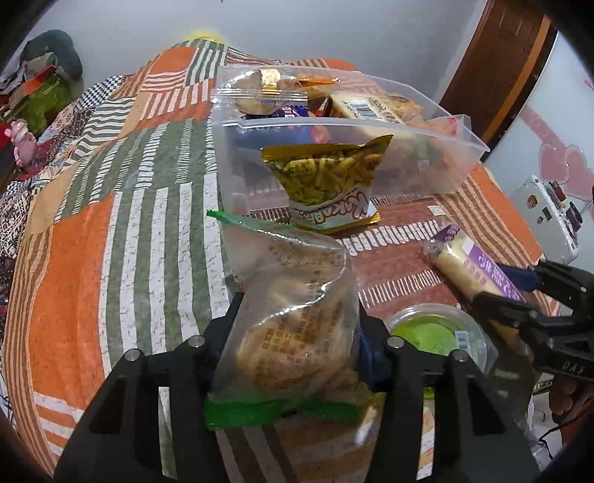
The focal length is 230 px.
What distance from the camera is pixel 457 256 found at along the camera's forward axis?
0.129 meters

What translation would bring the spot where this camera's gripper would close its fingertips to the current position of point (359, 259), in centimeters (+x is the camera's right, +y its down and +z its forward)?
(4.0, -2.2, 1.5)

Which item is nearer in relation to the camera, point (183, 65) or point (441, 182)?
point (441, 182)

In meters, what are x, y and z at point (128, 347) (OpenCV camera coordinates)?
(-0.110, 0.069, 0.105)

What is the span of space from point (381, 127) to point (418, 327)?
0.116 meters

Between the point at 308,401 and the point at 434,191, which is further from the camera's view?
the point at 434,191

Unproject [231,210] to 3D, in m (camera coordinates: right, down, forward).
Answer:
(-0.046, -0.021, 0.154)

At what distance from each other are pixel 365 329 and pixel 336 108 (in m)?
0.166

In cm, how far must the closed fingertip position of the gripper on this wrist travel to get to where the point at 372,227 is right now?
7.8

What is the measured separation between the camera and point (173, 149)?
0.664 feet

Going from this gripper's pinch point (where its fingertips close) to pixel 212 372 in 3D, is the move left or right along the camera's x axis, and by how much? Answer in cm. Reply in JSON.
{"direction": "left", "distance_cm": 3.0}

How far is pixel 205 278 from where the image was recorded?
5.20 inches

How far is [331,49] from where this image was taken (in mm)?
1184

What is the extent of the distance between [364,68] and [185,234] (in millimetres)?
1906

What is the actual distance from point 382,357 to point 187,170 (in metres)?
0.213

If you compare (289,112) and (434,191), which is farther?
(434,191)

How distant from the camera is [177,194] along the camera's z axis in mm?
176

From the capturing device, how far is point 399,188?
0.188 m

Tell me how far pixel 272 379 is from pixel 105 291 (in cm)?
13.9

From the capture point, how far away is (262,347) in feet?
0.241

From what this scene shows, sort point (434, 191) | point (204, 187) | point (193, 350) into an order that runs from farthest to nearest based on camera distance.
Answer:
point (434, 191) > point (204, 187) > point (193, 350)

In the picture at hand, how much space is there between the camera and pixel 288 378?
71mm

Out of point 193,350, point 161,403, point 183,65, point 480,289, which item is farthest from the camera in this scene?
point 183,65

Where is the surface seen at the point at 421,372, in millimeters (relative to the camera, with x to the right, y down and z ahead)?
(41, 44, 58)

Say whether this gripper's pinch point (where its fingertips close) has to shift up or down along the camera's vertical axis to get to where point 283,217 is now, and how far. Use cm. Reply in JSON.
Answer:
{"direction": "up", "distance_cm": 5.1}

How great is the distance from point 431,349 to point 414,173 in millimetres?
144

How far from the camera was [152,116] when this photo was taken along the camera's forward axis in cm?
34.7
